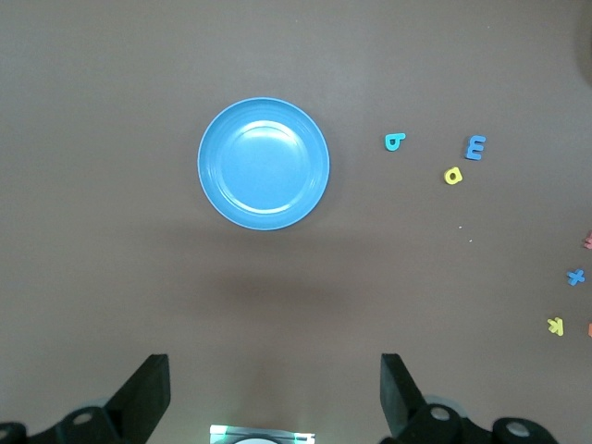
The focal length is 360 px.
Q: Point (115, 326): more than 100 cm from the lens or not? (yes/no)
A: No
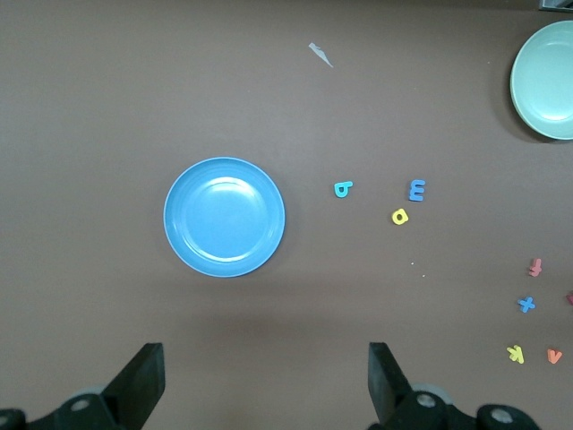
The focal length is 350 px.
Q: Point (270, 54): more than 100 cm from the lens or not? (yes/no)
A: No
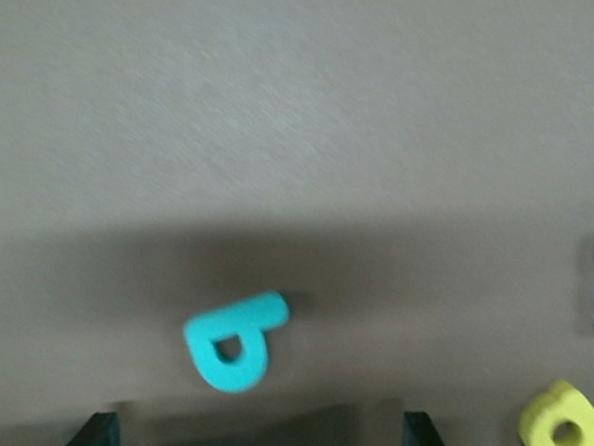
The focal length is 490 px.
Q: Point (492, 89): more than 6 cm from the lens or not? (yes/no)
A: Yes
